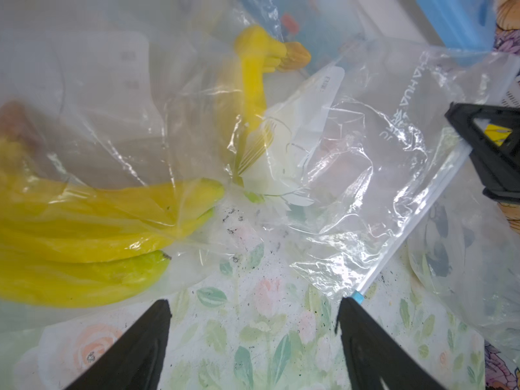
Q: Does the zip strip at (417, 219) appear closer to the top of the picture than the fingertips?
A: Yes
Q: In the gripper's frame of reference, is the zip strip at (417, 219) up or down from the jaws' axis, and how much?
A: 0.025 m down
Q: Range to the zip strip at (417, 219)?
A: About 0.199 m
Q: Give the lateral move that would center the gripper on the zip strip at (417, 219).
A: 0.146 m to the right
